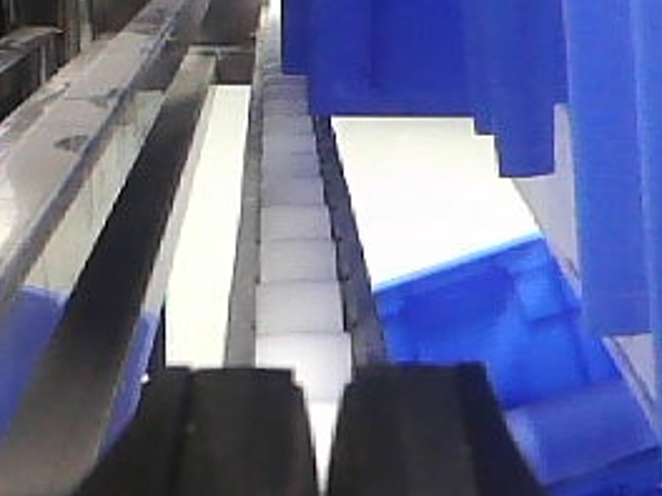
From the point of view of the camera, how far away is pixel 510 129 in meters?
0.381

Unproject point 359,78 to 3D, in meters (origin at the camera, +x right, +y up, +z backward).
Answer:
(0.013, 0.078, -0.570)

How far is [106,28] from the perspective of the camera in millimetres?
937

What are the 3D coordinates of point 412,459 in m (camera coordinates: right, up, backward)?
(0.006, -0.016, -0.097)

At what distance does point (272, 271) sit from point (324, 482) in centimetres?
28.5

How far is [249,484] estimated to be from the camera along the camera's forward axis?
93 millimetres

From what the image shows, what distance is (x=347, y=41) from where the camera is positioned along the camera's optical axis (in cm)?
55.4

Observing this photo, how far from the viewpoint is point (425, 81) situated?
1.842ft

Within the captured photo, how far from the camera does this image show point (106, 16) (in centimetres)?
94.4

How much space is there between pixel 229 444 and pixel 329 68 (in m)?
0.484

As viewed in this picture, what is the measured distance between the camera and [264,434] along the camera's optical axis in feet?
0.323

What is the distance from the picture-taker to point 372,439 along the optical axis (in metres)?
0.099

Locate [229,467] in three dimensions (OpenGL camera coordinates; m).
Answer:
(-0.008, -0.016, -0.094)

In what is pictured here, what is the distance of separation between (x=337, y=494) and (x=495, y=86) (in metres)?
0.312

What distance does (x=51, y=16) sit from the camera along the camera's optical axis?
0.900 meters
